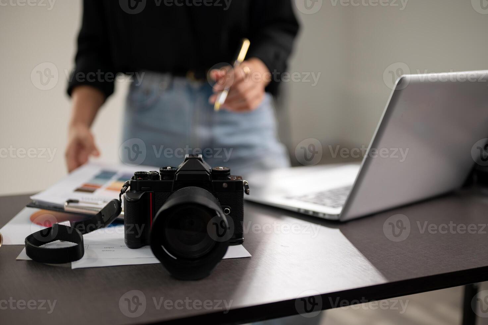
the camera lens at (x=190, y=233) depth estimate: 67.1 cm
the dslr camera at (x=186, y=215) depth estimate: 66.7 cm
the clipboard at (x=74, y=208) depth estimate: 82.6 cm
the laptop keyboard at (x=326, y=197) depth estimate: 91.7 cm
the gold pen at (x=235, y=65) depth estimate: 103.9 cm
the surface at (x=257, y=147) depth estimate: 117.8 cm
